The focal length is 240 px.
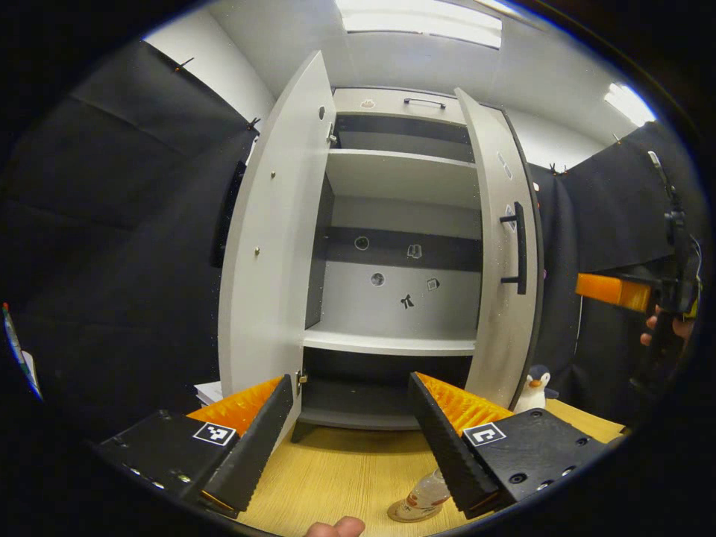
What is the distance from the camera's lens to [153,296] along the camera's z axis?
541mm

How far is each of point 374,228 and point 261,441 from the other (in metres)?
0.65

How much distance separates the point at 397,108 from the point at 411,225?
382mm

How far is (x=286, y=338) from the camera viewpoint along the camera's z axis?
1.030 feet

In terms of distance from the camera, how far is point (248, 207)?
18.5 centimetres

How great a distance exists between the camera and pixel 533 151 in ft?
3.32

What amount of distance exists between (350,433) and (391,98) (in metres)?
1.01

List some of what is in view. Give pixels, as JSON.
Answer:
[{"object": "black handle", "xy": [521, 242]}, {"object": "round coaster", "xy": [400, 514]}, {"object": "clear bottle", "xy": [424, 494]}, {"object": "cabinet shelves", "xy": [391, 341]}, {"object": "toy penguin", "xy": [532, 388]}, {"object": "table", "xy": [338, 470]}]

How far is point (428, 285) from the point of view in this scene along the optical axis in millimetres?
671

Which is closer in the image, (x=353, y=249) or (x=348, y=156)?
(x=348, y=156)

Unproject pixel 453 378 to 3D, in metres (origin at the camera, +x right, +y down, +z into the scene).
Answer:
(0.303, 0.392, 0.637)

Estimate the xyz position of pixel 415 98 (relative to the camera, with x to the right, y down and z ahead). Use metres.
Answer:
(0.161, -0.529, 0.479)

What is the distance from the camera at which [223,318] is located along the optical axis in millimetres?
168

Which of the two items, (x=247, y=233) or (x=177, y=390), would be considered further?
(x=177, y=390)

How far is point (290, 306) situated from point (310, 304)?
0.21 metres

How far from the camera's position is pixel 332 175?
56.3cm

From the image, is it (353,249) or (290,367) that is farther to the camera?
(353,249)

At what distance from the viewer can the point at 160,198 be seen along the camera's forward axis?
530 millimetres
